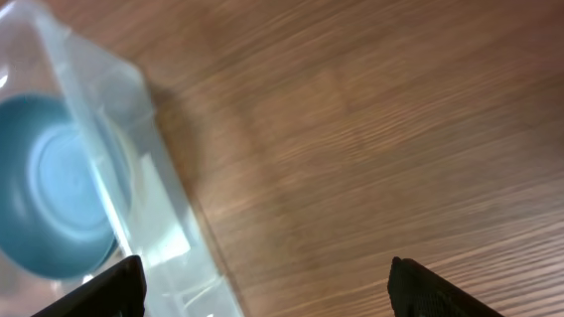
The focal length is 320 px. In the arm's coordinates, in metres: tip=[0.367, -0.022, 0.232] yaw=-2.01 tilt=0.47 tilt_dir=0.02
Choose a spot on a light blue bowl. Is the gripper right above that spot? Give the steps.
Light blue bowl: pixel (36, 198)
Where the gripper would land: (329, 186)
Error right in the image: about -0.350 m
Error up in the image: about -0.023 m
Image right, in the arm's axes = (cos(yaw), sin(yaw)) = (cos(-2.01), sin(-2.01)) = (-0.425, -0.905)
Image up, in the arm's axes = (-sin(yaw), cos(yaw)) = (0.905, -0.425)
Move = error right * image right + error up * image up = -0.350 * (-0.425, -0.905) + (-0.023) * (0.905, -0.425) = (0.128, 0.327) m
New position = tip + move = (0.367, -0.022) + (0.128, 0.327) = (0.495, 0.305) m
Distance to move = sqrt(0.128^2 + 0.327^2) = 0.351 m
Lined up (within 0.02 m)? 0.351 >= 0.02, so no
